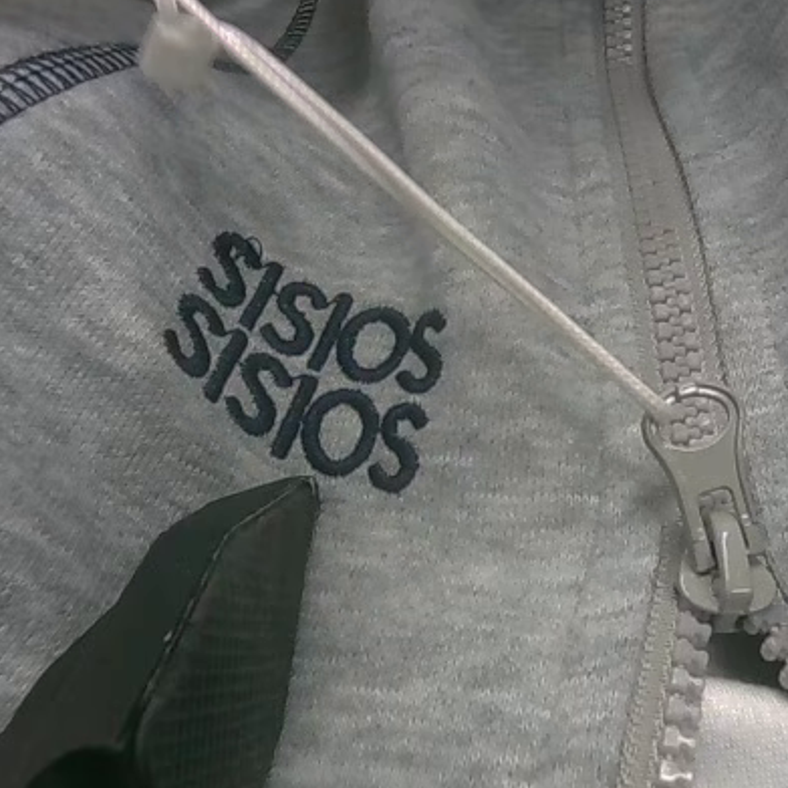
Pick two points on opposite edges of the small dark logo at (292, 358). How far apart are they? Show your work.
Physical size ≈ 3.4 cm
Edge pixels: (178, 314), (423, 410)
Apparent size = √((423 - 178)² + (410 - 314)²) = 263 px
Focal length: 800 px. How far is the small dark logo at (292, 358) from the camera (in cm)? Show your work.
Distance = focal length · physical size / apparent size = 800 · 3.4 / 263 = 10.3 cm
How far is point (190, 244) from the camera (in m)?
0.106
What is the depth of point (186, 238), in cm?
10.6
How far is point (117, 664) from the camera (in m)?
0.063
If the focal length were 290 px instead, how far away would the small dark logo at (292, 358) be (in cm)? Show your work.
Distance = focal length · physical size / apparent size = 290 · 3.4 / 263 = 3.7 cm
